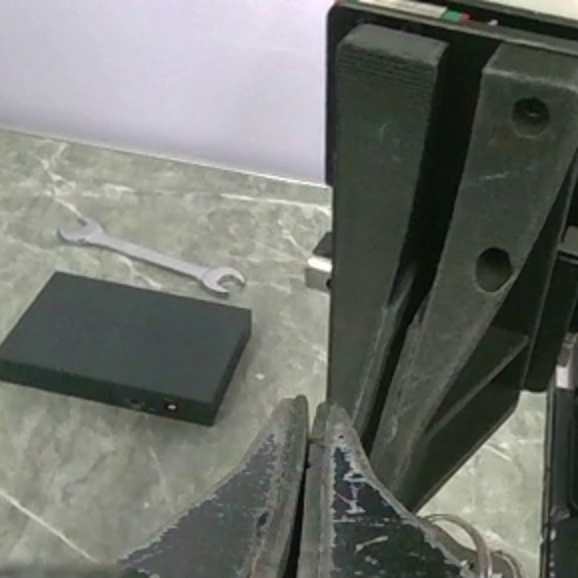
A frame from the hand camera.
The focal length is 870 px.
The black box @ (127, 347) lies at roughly 62cm from the camera.
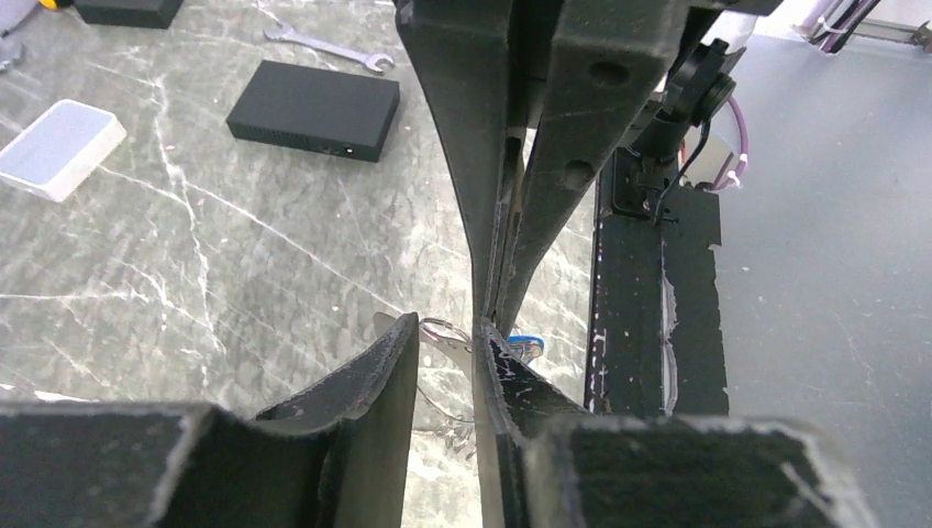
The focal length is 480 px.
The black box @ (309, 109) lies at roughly 50cm from the camera.
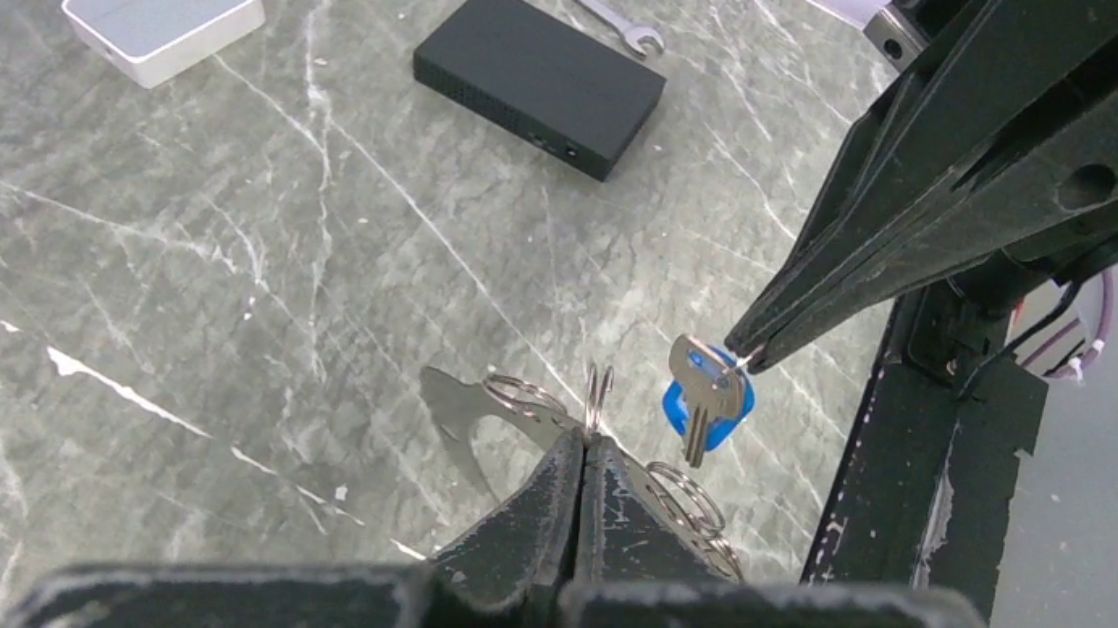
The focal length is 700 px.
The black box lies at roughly 50cm from the camera.
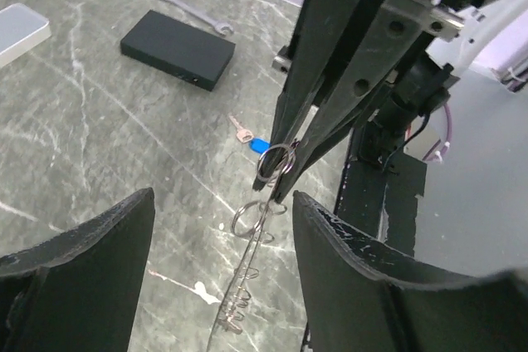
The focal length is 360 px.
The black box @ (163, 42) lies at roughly 57cm from the camera.
